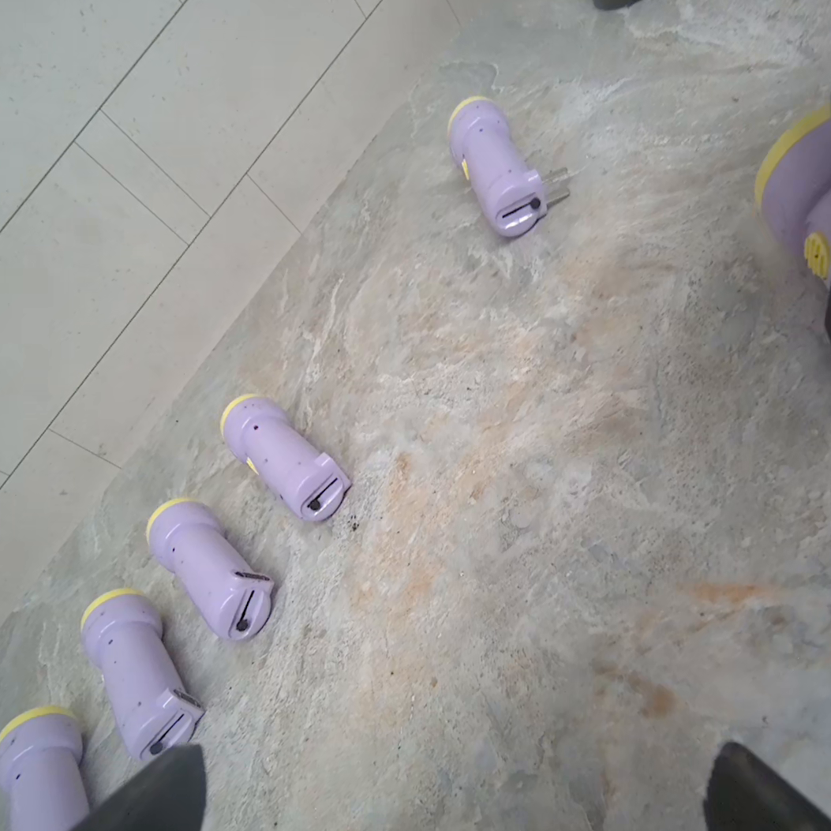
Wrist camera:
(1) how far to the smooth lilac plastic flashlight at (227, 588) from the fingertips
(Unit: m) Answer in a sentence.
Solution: The gap from the gripper tips to the smooth lilac plastic flashlight at (227, 588) is around 0.238 m.
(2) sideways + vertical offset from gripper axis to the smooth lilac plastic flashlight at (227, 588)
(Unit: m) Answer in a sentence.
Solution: It's 0.127 m to the left and 0.104 m down in the gripper's frame.
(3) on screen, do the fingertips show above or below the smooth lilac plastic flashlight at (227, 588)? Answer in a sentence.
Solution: In the photo, the fingertips are below the smooth lilac plastic flashlight at (227, 588).
